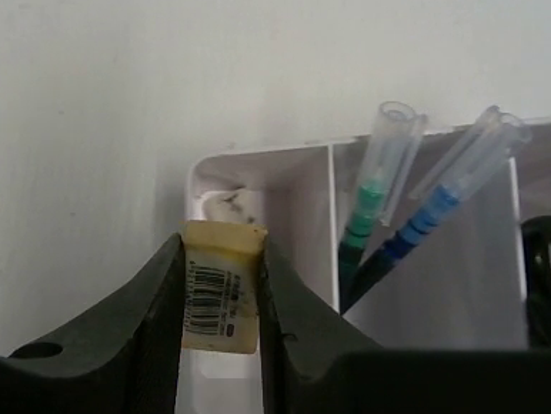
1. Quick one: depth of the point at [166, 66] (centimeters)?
27.6 centimeters
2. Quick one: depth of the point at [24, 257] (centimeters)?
25.5 centimeters
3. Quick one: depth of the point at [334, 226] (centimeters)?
18.1 centimeters
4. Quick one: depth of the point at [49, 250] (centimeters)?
25.7 centimeters
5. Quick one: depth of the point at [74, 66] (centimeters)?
27.0 centimeters
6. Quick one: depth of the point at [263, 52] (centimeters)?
28.3 centimeters
